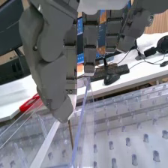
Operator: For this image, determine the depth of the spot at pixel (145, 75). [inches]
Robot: 21.1 inches
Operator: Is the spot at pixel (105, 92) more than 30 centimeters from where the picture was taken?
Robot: yes
